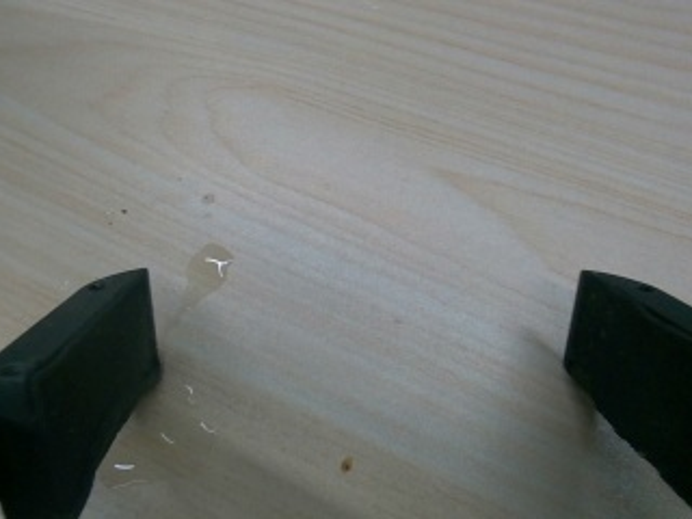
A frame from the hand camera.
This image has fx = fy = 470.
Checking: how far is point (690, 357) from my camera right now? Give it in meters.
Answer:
Roughly 0.065 meters
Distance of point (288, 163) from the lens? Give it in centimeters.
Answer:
Roughly 12.4 centimeters
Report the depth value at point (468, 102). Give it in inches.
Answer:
Roughly 5.4 inches
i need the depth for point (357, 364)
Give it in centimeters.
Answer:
Roughly 9.9 centimeters
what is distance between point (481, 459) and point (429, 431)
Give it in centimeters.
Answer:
Roughly 1.1 centimeters
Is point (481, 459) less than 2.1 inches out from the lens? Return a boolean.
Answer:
False
